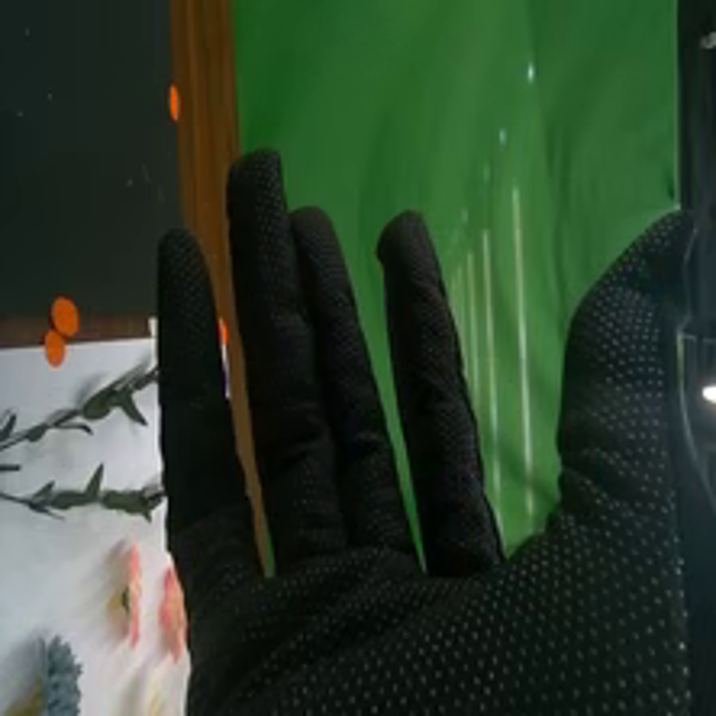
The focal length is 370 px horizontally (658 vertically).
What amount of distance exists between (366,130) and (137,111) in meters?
0.297

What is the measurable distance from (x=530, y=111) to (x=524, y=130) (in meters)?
0.018

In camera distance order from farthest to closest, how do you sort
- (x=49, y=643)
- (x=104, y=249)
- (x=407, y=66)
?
(x=407, y=66)
(x=104, y=249)
(x=49, y=643)

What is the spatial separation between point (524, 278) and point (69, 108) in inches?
21.72

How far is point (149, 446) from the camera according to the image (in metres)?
0.294

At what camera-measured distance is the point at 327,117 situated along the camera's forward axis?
20.09 inches

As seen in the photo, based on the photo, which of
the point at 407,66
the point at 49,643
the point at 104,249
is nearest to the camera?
the point at 49,643

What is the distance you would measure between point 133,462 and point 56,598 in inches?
2.79

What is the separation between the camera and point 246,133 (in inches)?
19.86

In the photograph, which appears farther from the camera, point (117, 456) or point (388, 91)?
point (388, 91)

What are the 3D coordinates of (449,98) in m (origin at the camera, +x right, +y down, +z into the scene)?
(0.132, -0.211, 0.521)

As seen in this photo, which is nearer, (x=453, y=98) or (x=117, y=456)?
(x=117, y=456)

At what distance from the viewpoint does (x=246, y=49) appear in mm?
490

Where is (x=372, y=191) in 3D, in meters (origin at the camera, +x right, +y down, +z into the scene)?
(0.021, -0.136, 0.528)

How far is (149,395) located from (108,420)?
0.132 feet

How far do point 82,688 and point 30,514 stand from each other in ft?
0.237

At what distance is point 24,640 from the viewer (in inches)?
7.91

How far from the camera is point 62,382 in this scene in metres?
0.227

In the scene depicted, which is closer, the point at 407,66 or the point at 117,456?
the point at 117,456

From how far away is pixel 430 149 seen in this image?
1.733 feet

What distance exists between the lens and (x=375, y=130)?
517 millimetres

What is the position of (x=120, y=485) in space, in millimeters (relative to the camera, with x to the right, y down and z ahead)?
(-173, 52, 266)

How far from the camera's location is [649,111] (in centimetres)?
55.3
